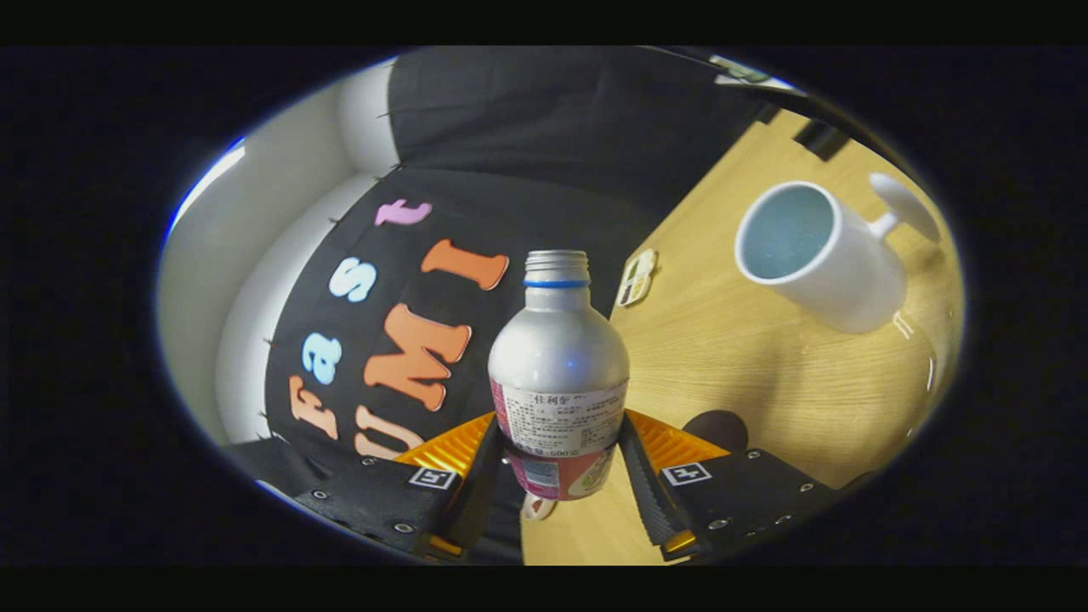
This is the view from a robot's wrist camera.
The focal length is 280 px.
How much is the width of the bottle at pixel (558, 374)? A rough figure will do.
That'd be about 6 cm.
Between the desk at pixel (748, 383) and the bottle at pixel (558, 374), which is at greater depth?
The desk.
